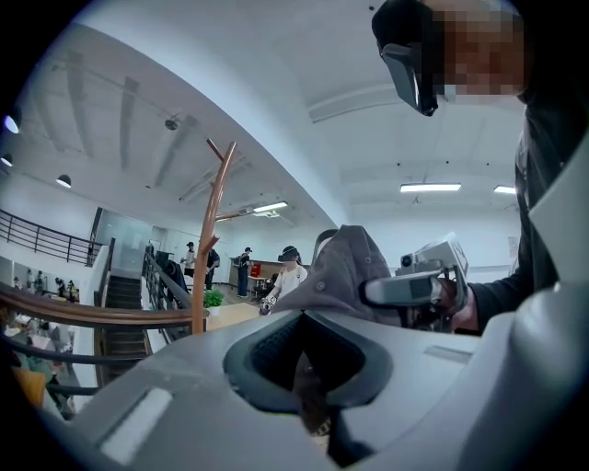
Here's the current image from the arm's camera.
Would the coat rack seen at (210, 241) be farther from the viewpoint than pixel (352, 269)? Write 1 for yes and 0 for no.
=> 1
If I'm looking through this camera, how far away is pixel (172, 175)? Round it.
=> 3.2 m.
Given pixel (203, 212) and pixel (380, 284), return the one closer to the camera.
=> Pixel (380, 284).
